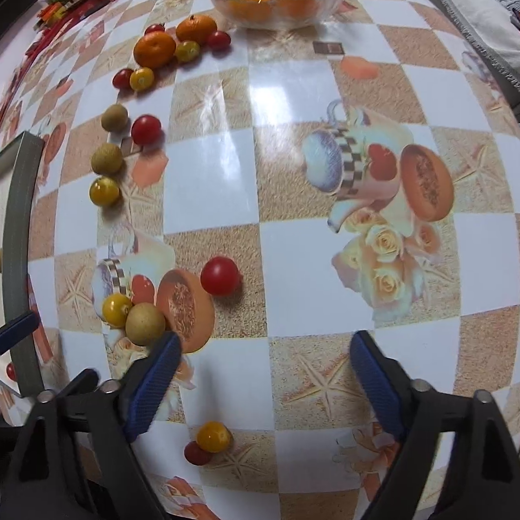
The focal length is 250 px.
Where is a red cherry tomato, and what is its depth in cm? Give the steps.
Pixel: (220, 274)
Opposite edges: (213, 257), (225, 295)
Apparent size = sqrt((225 - 213)^2 + (295 - 257)^2) = 40 px
Actual size ≈ 2.1 cm
Distance from the camera = focal length * actual size / apparent size = 250 * 2.1 / 40 = 13.1 cm
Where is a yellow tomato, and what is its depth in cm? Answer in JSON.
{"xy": [143, 77], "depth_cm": 14.5}
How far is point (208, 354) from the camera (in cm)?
14.7
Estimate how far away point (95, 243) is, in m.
0.161
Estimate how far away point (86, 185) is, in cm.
16.5
